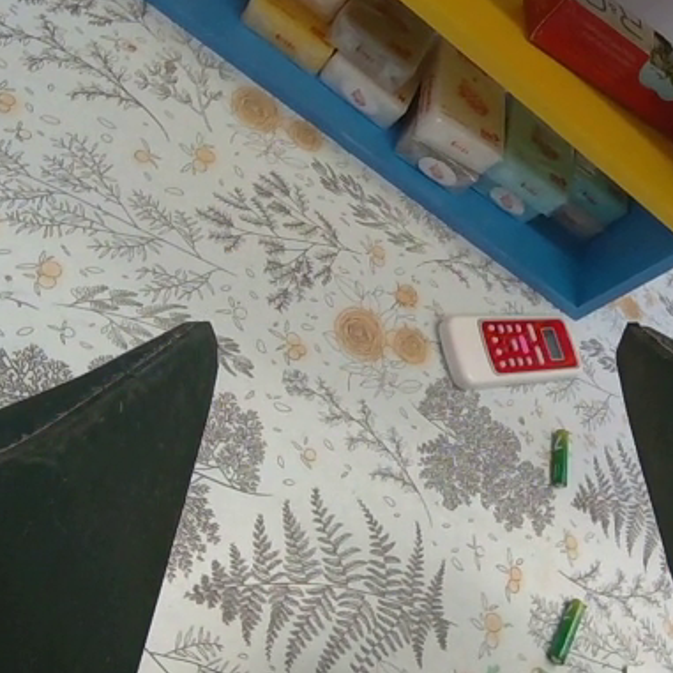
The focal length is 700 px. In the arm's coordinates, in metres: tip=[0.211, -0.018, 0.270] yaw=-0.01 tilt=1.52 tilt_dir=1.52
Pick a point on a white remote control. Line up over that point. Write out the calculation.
White remote control: at (491, 350)
Going straight down, the gripper lands at: (88, 556)
Error right in the picture ≈ 0.232 m
Error up in the picture ≈ 0.171 m
Picture right, in the arm's axes = (cos(yaw), sin(yaw)) = (cos(-0.01), sin(-0.01)) = (1.000, -0.010)
Picture up, in the arm's axes = (-sin(yaw), cos(yaw)) = (0.010, 1.000)
Move = error right × picture right + error up × picture up = 0.232 × (1.000, -0.010) + 0.171 × (0.010, 1.000) = (0.234, 0.169) m
New position = tip + move = (0.211, -0.018) + (0.234, 0.169) = (0.445, 0.151) m
Length of the move = √(0.234² + 0.169²) = 0.289 m
Lined up before moving (within 0.02 m)? 0.289 ≥ 0.02, so no
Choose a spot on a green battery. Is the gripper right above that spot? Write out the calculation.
Green battery: at (569, 624)
Going straight down, the gripper lands at: (88, 556)
Error right in the picture ≈ 0.299 m
Error up in the picture ≈ -0.003 m
Picture right, in the arm's axes = (cos(yaw), sin(yaw)) = (cos(-0.01), sin(-0.01)) = (1.000, -0.010)
Picture up, in the arm's axes = (-sin(yaw), cos(yaw)) = (0.010, 1.000)
Move = error right × picture right + error up × picture up = 0.299 × (1.000, -0.010) + (-0.003) × (0.010, 1.000) = (0.299, -0.006) m
New position = tip + move = (0.211, -0.018) + (0.299, -0.006) = (0.510, -0.024) m
Length of the move = √(0.299² + (-0.006)²) = 0.299 m
Lined up (within 0.02 m)? 0.299 ≥ 0.02, so no
